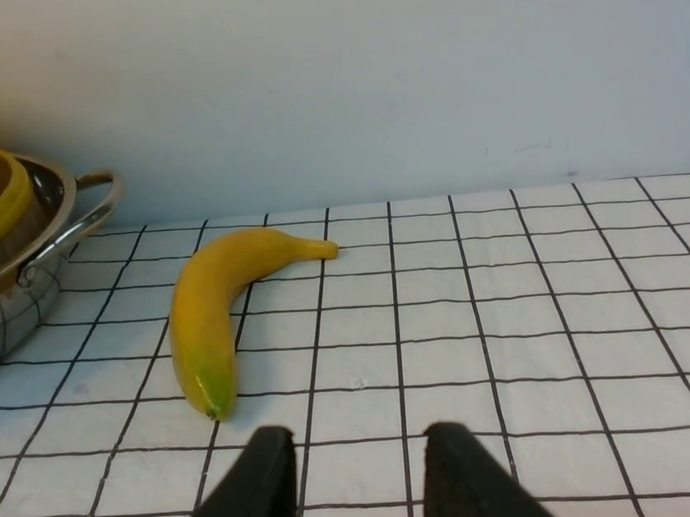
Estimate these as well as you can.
[request] Which is the more distant of the point at column 156, row 138 and the point at column 246, row 355? Reply in plain English.
[reply] Ranking the point at column 156, row 138 and the point at column 246, row 355 by depth, the farther comes out as the point at column 156, row 138.
[request] Need depth of the point at column 282, row 298 from the camera. Reply in plain English.
[reply] The point at column 282, row 298 is at a depth of 48.5cm.
[request] Give me the range from the camera to the point at column 342, row 344. Reply in plain English.
[reply] The point at column 342, row 344 appears at a camera distance of 43.4cm.
[request] How far is the point at column 269, row 265 to the point at column 579, row 14? Reply in plain English.
[reply] From the point at column 269, row 265 to the point at column 579, row 14 it is 27.3cm.
